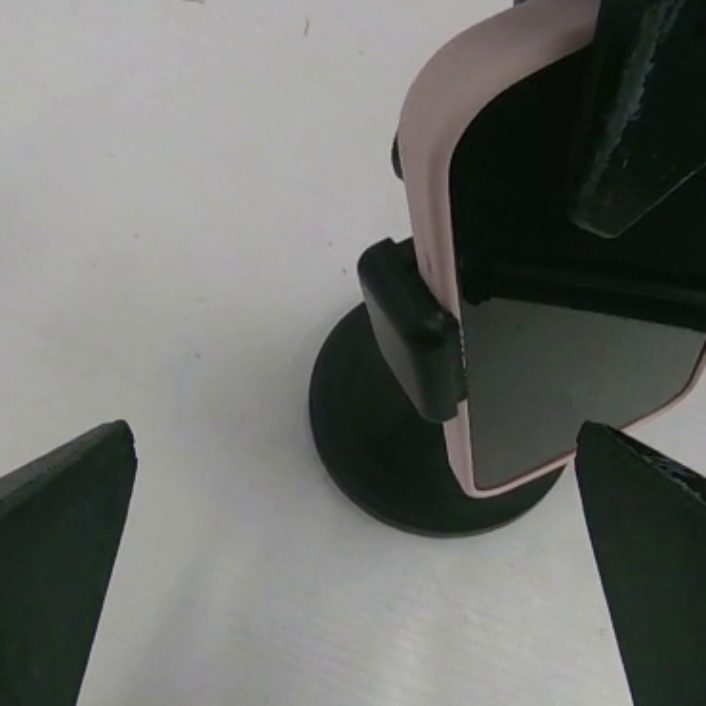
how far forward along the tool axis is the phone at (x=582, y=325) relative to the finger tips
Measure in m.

0.019

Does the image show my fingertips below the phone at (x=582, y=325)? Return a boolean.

true

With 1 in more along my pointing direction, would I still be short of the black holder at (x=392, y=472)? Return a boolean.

true

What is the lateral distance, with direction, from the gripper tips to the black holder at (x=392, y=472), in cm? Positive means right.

1.4

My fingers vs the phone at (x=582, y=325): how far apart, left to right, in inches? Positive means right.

1.8

